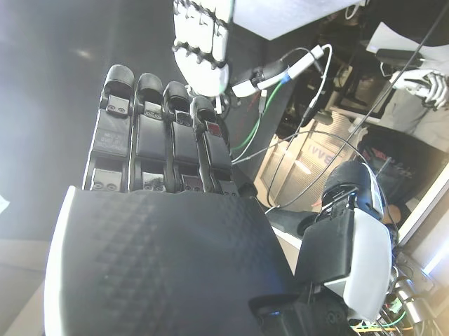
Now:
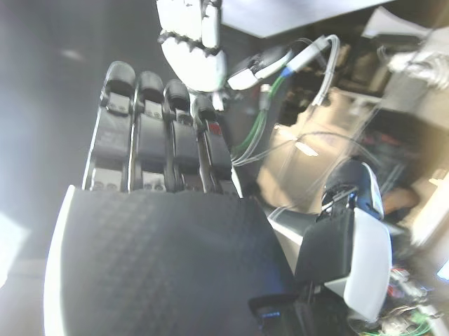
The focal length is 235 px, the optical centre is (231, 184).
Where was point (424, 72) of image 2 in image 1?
[422, 89]
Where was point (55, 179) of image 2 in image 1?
[53, 159]
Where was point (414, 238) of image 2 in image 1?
[405, 236]
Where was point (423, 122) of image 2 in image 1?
[419, 142]
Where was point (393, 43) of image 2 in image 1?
[393, 60]
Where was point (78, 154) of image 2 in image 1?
[80, 137]
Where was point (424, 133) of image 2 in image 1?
[419, 153]
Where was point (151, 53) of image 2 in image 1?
[163, 47]
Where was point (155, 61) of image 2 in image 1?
[165, 55]
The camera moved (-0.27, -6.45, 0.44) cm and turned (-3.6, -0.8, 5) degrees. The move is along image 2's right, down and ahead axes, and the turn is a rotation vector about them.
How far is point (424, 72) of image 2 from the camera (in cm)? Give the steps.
Same point in image 1: (422, 89)
Lens distortion: too large to triangulate
Estimated depth ≈ 81.5 cm
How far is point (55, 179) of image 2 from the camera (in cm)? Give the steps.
Same point in image 1: (53, 159)
Lens distortion: too large to triangulate
Estimated depth ≈ 78.1 cm
